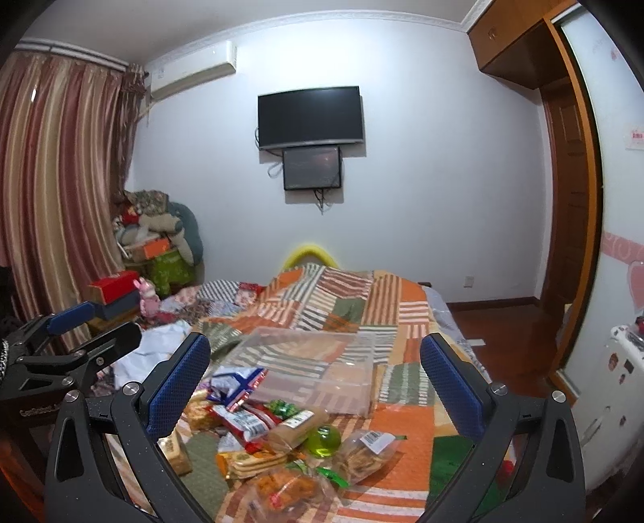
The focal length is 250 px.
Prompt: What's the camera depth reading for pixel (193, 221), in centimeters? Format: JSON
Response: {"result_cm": 180.3}

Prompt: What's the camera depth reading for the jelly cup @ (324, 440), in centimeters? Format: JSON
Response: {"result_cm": 26.7}

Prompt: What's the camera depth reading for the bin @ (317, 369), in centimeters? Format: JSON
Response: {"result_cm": 47.9}

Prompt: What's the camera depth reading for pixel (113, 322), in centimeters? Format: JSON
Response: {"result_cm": 91.5}

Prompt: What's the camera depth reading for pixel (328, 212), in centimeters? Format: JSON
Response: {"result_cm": 172.8}

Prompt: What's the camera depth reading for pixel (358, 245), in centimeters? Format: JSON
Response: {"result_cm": 177.2}

